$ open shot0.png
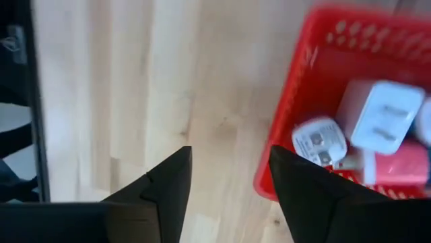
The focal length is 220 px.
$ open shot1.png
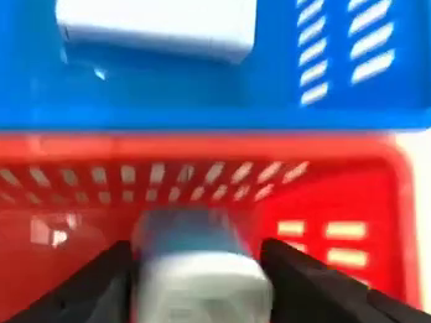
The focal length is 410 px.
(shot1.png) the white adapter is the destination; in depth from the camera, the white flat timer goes closer
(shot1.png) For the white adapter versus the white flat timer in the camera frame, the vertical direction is down.
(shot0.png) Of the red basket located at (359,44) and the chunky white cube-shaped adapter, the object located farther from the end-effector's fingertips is the red basket.
